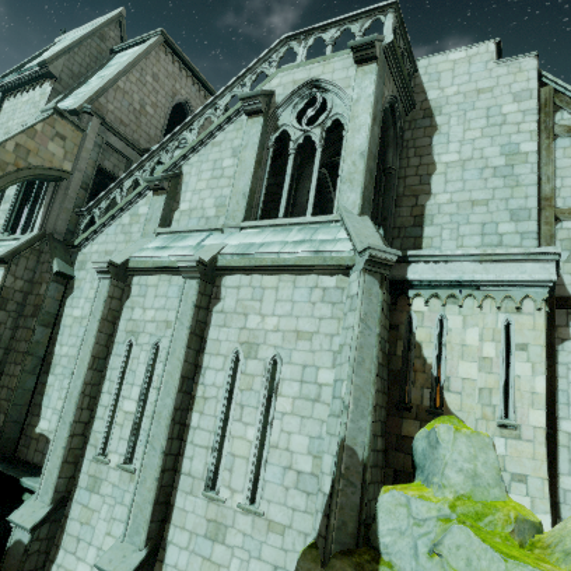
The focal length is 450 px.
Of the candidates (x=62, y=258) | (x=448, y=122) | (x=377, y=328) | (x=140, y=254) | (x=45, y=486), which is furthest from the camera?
(x=62, y=258)

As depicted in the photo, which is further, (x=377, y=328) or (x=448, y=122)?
(x=448, y=122)

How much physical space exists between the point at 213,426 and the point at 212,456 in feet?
2.05

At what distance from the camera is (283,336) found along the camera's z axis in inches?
381

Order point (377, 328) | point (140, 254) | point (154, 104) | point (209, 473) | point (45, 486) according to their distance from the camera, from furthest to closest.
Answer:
point (154, 104) → point (140, 254) → point (45, 486) → point (209, 473) → point (377, 328)

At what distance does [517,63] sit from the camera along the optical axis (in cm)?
1330

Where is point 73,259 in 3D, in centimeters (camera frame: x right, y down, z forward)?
(-769, -95, 1553)

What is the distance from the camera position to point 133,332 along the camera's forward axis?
1166 cm

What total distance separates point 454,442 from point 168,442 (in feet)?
18.5

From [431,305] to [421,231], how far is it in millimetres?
2318

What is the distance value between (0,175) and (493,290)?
14.9m

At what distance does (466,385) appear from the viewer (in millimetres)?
10889

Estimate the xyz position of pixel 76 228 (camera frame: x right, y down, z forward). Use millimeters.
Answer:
(-8038, -2183, 16433)

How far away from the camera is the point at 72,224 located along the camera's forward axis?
16.3m

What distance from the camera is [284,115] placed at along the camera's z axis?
13.1m

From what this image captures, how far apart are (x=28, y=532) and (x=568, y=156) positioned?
16371 millimetres

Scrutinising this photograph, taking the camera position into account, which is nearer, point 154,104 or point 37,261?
point 37,261

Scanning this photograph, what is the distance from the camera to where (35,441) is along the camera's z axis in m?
13.4

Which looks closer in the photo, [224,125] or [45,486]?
[45,486]

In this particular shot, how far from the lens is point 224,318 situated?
34.4 ft

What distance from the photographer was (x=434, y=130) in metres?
13.8

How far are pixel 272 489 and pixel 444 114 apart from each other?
11.5 meters

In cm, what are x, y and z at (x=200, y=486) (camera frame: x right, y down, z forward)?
(-181, 422, 939)
